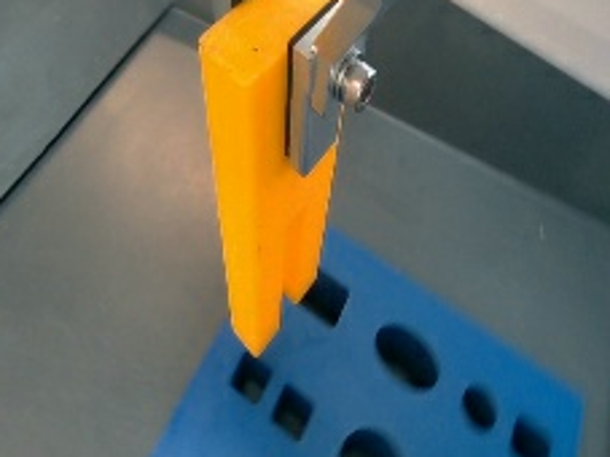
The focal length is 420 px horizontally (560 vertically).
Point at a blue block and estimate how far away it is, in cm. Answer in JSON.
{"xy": [471, 442], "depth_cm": 26.8}
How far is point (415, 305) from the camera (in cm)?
30.9
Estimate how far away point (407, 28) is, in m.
0.41
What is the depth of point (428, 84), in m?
0.42
